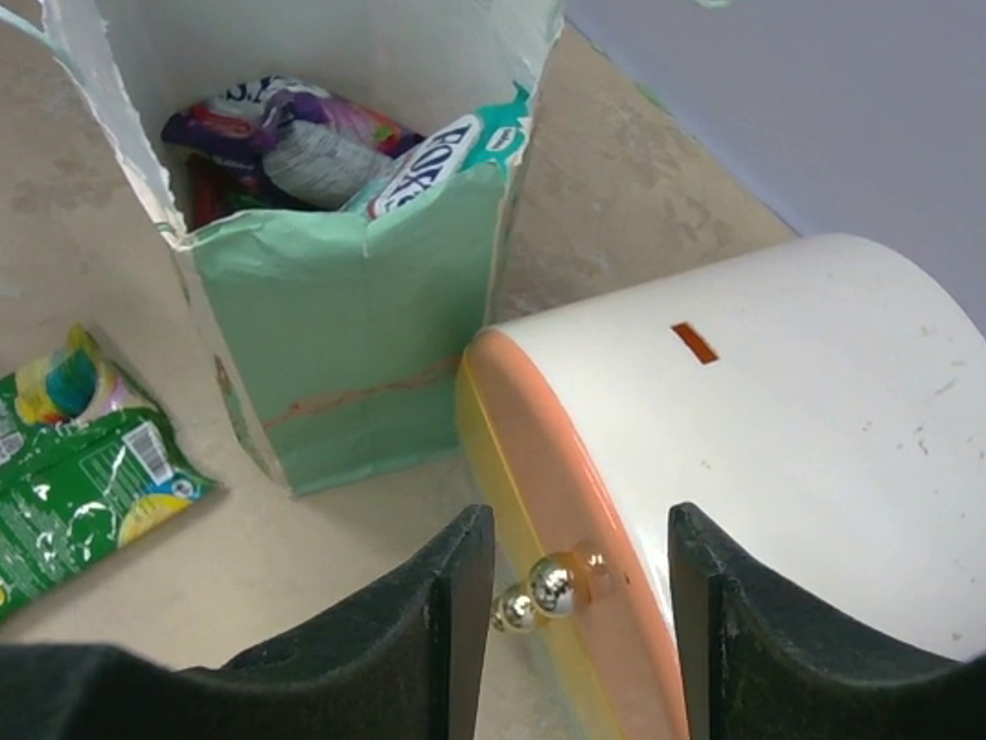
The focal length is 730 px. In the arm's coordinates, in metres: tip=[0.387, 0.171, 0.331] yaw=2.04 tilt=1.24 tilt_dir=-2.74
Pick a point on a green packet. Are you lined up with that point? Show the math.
Green packet: pixel (89, 472)
Where the gripper would land, going straight down: (525, 588)
Error right in the picture ≈ -0.231 m
Error up in the picture ≈ 0.082 m
Picture right, in the arm's axes = (cos(yaw), sin(yaw)) = (cos(2.04), sin(2.04)) = (-0.452, 0.892)
Picture up, in the arm's axes = (-sin(yaw), cos(yaw)) = (-0.892, -0.452)
Move = error right × picture right + error up × picture up = -0.231 × (-0.452, 0.892) + 0.082 × (-0.892, -0.452) = (0.031, -0.243) m
New position = tip + move = (0.387, 0.171) + (0.031, -0.243) = (0.418, -0.072) m
Length of the move = √(0.031² + (-0.243)²) = 0.245 m
Lined up (within 0.02 m)? 0.245 ≥ 0.02, so no
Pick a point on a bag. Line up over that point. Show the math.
Bag: pixel (339, 319)
Where the gripper would land, going straight down: (525, 588)
Error right in the picture ≈ -0.072 m
Error up in the picture ≈ 0.097 m
Picture right, in the arm's axes = (cos(yaw), sin(yaw)) = (cos(2.04), sin(2.04)) = (-0.452, 0.892)
Picture up, in the arm's axes = (-sin(yaw), cos(yaw)) = (-0.892, -0.452)
Move = error right × picture right + error up × picture up = -0.072 × (-0.452, 0.892) + 0.097 × (-0.892, -0.452) = (-0.054, -0.108) m
New position = tip + move = (0.387, 0.171) + (-0.054, -0.108) = (0.333, 0.063) m
Length of the move = √((-0.054)² + (-0.108)²) = 0.121 m
Lined up already (within 0.02 m)? 0.121 ≥ 0.02, so no
